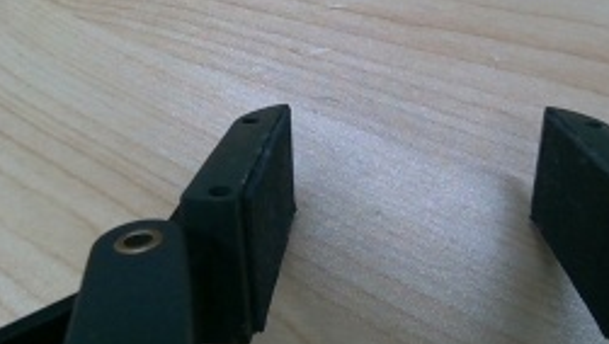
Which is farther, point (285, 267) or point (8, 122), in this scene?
point (8, 122)

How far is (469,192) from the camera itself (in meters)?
0.106

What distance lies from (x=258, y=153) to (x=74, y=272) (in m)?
0.052

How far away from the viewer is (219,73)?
0.125 meters

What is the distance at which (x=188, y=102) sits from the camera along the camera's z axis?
0.401 feet

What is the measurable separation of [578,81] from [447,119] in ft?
0.110

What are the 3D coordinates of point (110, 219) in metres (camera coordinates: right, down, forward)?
(-0.039, 0.009, 0.112)

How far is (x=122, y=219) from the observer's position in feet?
0.367

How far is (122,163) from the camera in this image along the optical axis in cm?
11.7

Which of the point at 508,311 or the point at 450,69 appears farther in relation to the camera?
the point at 450,69

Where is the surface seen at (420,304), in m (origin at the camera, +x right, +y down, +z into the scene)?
(0.022, 0.025, 0.098)

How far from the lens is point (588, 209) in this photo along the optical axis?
71 mm

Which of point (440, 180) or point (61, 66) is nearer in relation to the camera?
point (440, 180)

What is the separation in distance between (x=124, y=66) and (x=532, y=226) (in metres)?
0.099

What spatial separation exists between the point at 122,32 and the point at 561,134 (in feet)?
0.347

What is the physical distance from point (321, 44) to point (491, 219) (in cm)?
5.7

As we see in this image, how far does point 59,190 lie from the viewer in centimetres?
11.6

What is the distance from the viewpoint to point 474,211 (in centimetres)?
10.4

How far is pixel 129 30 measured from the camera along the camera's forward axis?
0.133m

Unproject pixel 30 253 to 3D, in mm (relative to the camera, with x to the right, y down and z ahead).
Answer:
(-53, 16, 111)

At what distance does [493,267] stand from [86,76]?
0.101 meters
